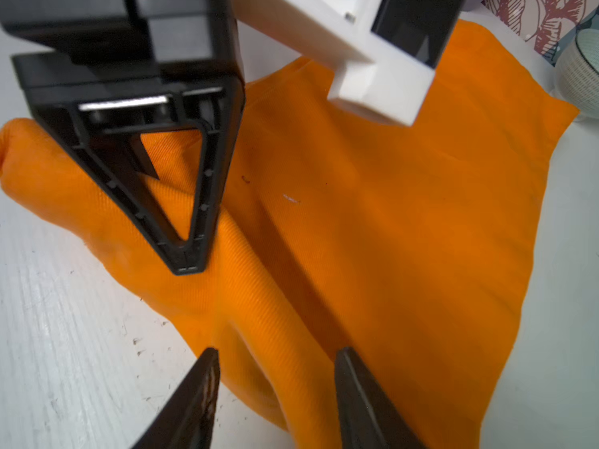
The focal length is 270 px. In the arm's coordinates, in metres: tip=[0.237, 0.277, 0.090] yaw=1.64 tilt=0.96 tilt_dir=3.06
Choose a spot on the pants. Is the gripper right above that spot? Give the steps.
Pants: pixel (390, 218)
Where the gripper would land: (272, 360)
Error right in the image ≈ 0.106 m
Error up in the image ≈ 0.094 m
Image right, in the arm's axes = (cos(yaw), sin(yaw)) = (cos(1.64), sin(1.64)) = (-0.069, 0.998)
Image up, in the arm's axes = (-sin(yaw), cos(yaw)) = (-0.998, -0.069)
Move = error right × image right + error up × image up = 0.106 × (-0.069, 0.998) + 0.094 × (-0.998, -0.069) = (-0.101, 0.099) m
New position = tip + move = (0.237, 0.277) + (-0.101, 0.099) = (0.136, 0.376) m
Length of the move = √((-0.101)² + 0.099²) = 0.141 m
Lined up (within 0.02 m)? 0.141 ≥ 0.02, so no
